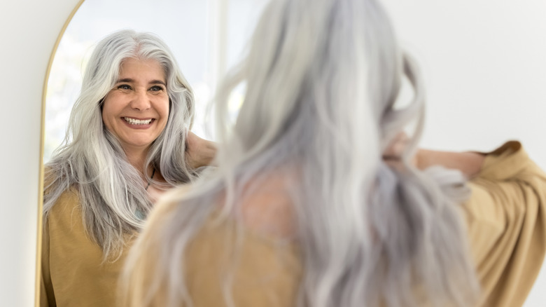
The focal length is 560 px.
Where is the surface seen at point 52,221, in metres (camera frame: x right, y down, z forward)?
(-0.35, 0.11, 0.89)

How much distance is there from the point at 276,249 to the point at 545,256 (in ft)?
1.29

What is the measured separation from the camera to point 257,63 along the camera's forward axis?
0.61 m

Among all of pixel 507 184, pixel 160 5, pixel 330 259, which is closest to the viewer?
pixel 330 259

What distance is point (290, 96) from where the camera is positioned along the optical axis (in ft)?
1.94

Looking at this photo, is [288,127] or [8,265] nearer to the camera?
[288,127]

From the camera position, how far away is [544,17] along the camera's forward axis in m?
0.92

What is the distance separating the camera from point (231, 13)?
84 cm

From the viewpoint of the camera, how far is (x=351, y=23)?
0.59 metres

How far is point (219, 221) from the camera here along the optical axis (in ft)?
2.01

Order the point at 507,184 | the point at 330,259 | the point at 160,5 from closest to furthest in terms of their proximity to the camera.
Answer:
1. the point at 330,259
2. the point at 507,184
3. the point at 160,5

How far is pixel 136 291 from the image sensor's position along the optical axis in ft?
2.23

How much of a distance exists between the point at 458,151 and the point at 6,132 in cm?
72

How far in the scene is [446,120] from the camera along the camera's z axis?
871 millimetres

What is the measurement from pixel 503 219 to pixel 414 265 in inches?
5.9

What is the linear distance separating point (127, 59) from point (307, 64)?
1.30 ft

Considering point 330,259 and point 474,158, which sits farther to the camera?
point 474,158

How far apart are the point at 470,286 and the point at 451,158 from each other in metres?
0.20

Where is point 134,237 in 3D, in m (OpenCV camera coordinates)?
(-0.22, 0.13, 0.89)

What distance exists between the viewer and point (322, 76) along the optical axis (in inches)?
23.2

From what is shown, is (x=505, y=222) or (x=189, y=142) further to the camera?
(x=189, y=142)

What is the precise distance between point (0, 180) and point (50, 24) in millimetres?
264

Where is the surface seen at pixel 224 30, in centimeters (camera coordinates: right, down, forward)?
(-7, -18, 84)
